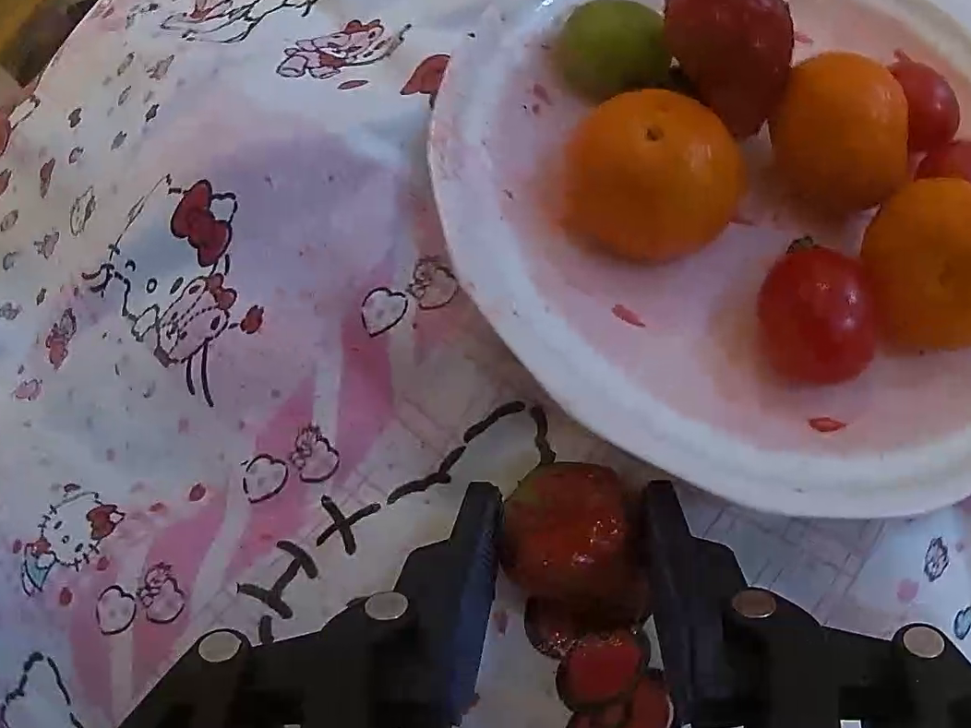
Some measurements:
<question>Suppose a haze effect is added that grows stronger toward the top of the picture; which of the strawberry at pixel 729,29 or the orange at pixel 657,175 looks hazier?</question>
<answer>the strawberry</answer>
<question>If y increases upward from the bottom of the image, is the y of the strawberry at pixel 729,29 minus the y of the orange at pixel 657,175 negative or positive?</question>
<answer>positive</answer>
